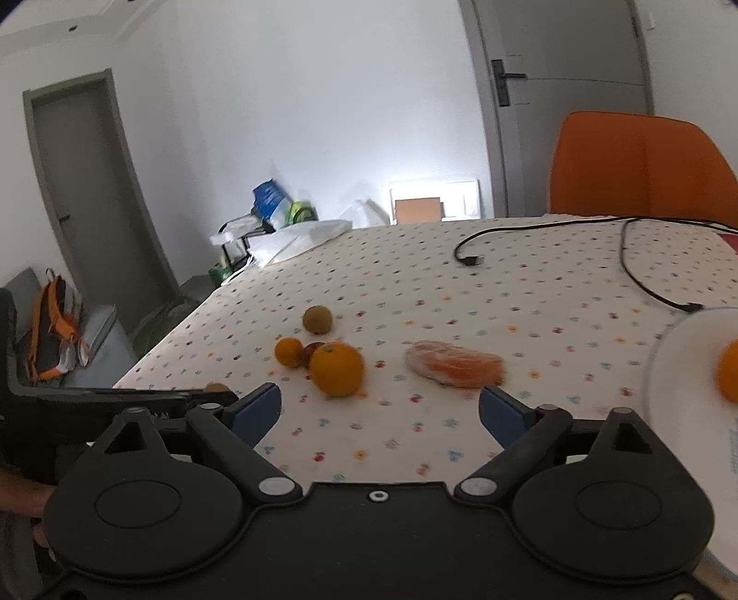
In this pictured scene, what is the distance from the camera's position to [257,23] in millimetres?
1379

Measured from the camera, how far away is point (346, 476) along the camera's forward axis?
181 mm

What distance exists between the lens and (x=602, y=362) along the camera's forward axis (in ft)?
0.679

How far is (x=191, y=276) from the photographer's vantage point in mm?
2587

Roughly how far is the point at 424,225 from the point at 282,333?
0.291 metres

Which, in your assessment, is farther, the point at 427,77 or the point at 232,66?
the point at 232,66

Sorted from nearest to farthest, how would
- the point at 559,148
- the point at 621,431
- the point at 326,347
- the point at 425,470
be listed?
the point at 621,431 → the point at 425,470 → the point at 326,347 → the point at 559,148

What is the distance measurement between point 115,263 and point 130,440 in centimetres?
274.6

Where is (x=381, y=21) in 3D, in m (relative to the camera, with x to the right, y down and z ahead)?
(0.008, -1.389, 1.258)

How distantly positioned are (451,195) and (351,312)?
58.53 inches

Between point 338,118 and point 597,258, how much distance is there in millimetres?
1656

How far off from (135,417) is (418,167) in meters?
1.759

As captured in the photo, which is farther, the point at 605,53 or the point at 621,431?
the point at 605,53

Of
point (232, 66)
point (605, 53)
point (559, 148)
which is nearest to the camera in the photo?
point (559, 148)

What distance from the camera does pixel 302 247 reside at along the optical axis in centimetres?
50.8

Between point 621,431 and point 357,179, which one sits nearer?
point 621,431

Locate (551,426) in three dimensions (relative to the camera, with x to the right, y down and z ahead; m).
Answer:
(0.044, 0.031, 0.077)

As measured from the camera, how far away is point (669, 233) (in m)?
0.342

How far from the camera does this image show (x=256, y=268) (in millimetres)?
510

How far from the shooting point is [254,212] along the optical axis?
6.377 ft

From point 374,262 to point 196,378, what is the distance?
0.253 meters

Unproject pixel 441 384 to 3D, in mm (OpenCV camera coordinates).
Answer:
(43, 54, 230)

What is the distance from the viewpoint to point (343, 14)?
127.2 centimetres
